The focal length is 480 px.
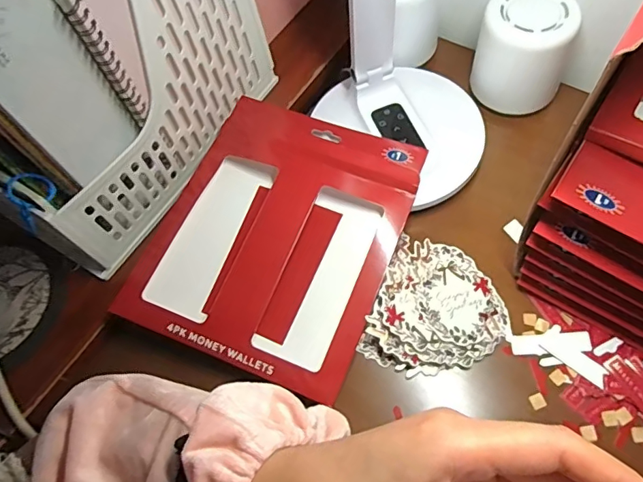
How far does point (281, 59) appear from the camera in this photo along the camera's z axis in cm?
52.0

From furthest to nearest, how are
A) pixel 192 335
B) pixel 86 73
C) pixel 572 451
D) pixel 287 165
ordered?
pixel 287 165
pixel 192 335
pixel 86 73
pixel 572 451

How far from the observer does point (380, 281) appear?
388mm

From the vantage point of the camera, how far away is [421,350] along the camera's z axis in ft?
1.210

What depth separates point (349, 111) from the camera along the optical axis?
0.468m

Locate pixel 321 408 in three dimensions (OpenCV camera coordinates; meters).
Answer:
(0.001, 0.088, 0.254)

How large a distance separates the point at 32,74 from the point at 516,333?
0.385 metres

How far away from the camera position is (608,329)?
36.9cm

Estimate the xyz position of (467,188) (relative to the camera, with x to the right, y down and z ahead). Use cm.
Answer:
(13.7, -4.9, 44.5)

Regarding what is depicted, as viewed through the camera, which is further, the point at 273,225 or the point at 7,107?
the point at 273,225

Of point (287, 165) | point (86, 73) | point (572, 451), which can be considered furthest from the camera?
point (287, 165)

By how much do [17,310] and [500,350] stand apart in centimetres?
40.1

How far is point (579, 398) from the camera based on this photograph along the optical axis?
0.352 meters

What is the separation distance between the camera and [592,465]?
0.535 feet

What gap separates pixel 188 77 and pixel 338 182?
0.487 ft

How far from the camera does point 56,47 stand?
312mm

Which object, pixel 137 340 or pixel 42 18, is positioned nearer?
pixel 42 18

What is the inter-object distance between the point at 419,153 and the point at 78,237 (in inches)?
11.44

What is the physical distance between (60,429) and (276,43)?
42.3cm

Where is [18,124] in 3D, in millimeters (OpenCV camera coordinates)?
(-194, -75, 325)

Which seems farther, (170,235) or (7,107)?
(170,235)

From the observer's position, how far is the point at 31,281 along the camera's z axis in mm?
438

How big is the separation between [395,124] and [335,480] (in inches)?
13.51
